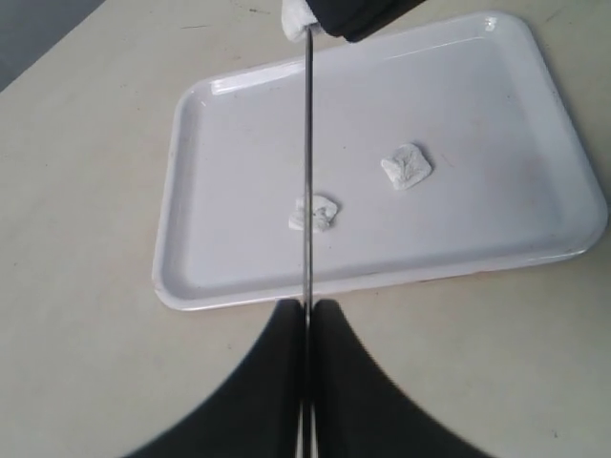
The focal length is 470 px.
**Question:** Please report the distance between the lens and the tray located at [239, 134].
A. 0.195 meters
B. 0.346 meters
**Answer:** B

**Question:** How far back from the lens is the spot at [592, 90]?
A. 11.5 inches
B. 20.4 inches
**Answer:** A

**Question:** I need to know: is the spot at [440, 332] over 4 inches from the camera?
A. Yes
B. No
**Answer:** A

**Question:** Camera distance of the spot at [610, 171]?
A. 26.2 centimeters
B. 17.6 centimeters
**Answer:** A

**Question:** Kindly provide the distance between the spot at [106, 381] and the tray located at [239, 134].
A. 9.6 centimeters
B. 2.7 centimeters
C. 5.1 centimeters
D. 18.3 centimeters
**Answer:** D

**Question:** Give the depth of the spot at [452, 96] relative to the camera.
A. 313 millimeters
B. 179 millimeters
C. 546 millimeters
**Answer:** A

